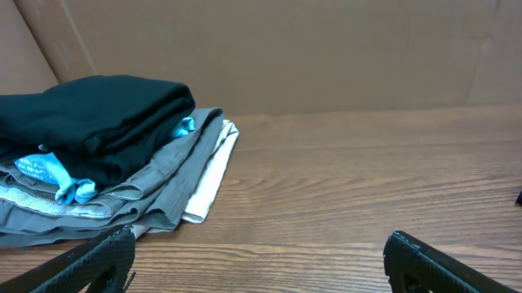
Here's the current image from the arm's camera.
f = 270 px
- Would the hand remain short of the cloth located at (157, 190) following a 0.29m forward move along its axis?
- no
- If you want to line up with the cloth located at (157, 190), is it a left or a right move?
- left
- State the lateral offset of the dark fabric located at (102, 119) with respect to the gripper tips.
- 0.193m left
- Tell me whether the jaws would still fall short of the dark fabric located at (102, 119) once pushed 0.3m along their axis.
- no
